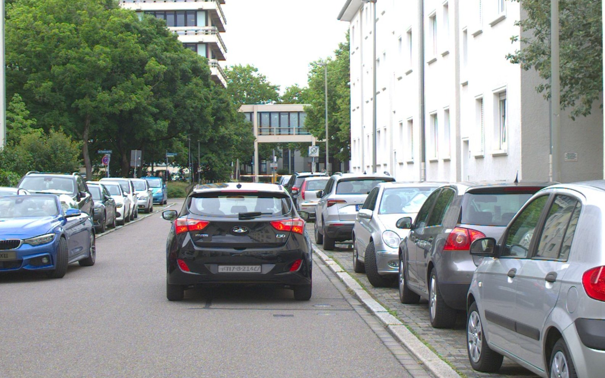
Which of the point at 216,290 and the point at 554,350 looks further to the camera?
the point at 216,290

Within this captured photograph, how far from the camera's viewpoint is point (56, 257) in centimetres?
2009

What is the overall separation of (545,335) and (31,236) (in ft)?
43.1

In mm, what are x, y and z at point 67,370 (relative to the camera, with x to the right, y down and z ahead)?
(-1858, 1430, 10306)

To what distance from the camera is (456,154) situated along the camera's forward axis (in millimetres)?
38996

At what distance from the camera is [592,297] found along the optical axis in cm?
734

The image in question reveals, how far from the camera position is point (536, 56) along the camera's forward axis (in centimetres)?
2583

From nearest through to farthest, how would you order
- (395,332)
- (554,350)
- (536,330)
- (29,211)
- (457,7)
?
(554,350), (536,330), (395,332), (29,211), (457,7)

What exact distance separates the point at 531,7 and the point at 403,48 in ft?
77.3

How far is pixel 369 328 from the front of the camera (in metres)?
13.3

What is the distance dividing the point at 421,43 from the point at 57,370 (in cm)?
3700

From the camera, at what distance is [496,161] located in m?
32.4

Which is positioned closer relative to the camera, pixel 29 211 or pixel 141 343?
pixel 141 343

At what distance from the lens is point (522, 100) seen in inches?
1149

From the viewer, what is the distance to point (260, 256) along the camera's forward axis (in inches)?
594

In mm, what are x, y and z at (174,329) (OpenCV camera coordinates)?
(-1281, 1404, 13087)

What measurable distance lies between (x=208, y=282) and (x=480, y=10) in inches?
821

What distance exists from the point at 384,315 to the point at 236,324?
1.94 meters

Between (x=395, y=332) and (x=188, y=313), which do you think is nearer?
(x=395, y=332)

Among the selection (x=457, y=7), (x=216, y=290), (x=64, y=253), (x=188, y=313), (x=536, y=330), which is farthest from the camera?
(x=457, y=7)

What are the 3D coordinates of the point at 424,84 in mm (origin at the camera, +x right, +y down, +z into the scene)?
(4126, -3520, 44287)

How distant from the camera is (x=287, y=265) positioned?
49.5 ft

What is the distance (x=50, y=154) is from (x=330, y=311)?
57605 millimetres
